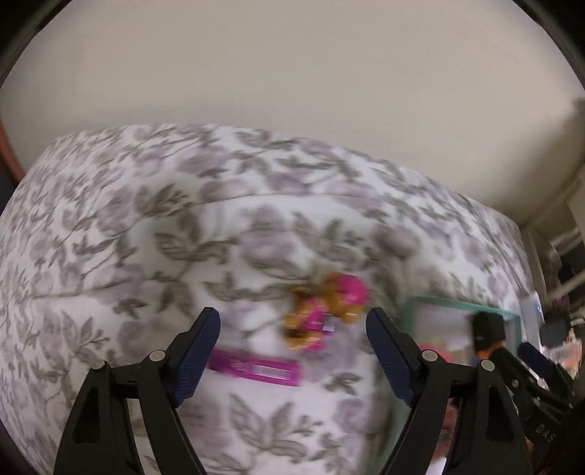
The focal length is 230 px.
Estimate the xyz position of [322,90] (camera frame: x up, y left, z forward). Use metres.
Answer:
(0.235, -0.045, 0.266)

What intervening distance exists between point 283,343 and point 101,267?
0.22 m

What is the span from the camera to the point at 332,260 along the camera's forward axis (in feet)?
0.74

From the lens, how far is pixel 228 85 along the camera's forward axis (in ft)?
0.89

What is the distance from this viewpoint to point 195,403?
0.484ft

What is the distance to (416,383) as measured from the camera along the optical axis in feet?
0.20

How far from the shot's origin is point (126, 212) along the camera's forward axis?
0.22m

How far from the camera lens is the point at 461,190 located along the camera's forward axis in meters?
0.35

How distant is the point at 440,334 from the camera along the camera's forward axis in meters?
0.20

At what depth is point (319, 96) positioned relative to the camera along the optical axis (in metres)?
0.27

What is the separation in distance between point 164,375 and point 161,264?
0.17m

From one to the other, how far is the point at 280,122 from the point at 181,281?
0.28m

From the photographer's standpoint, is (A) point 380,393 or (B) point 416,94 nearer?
(A) point 380,393

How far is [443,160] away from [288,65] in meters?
0.30

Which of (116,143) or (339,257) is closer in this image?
(339,257)

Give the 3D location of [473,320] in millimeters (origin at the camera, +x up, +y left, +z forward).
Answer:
(-88, -233, 208)

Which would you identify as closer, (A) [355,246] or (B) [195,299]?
(B) [195,299]
